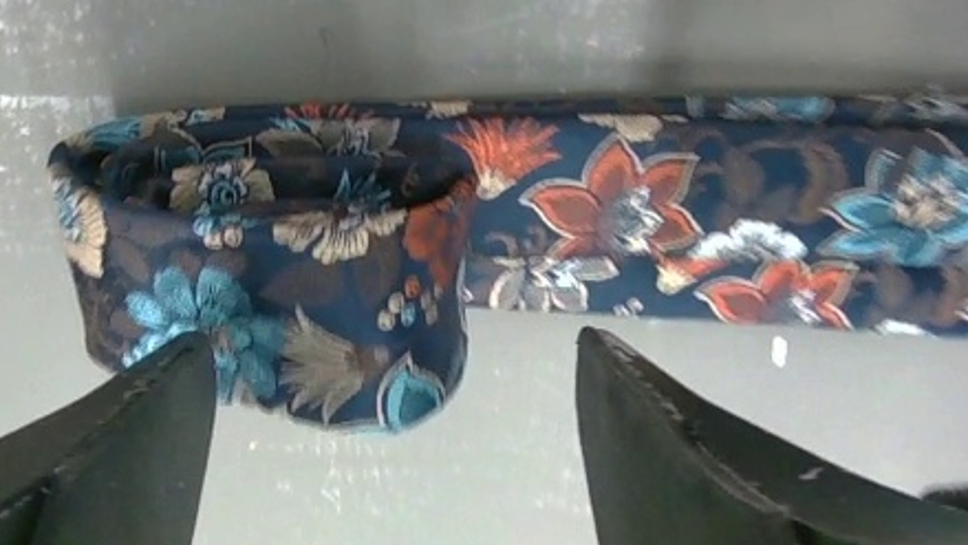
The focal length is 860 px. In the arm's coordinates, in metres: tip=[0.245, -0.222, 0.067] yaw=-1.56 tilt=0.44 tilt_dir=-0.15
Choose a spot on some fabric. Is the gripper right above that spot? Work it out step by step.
Fabric: pixel (318, 237)
Spot straight below the gripper: (391, 350)
Gap right in the image ~ -0.012 m
Gap up in the image ~ 0.022 m
Image right, in the arm's axes = (cos(yaw), sin(yaw)) = (cos(-1.56), sin(-1.56)) = (0.011, -1.000)
Image up, in the arm's axes = (-sin(yaw), cos(yaw)) = (1.000, 0.011)
Move = gap right * image right + gap up * image up = -0.012 * (0.011, -1.000) + 0.022 * (1.000, 0.011) = (0.022, 0.012) m
New position = tip + move = (0.245, -0.222) + (0.022, 0.012) = (0.267, -0.210) m
Length of the move = sqrt(0.022**2 + 0.012**2) = 0.025 m
Lined up (within 0.02 m)? 0.025 >= 0.02, so no
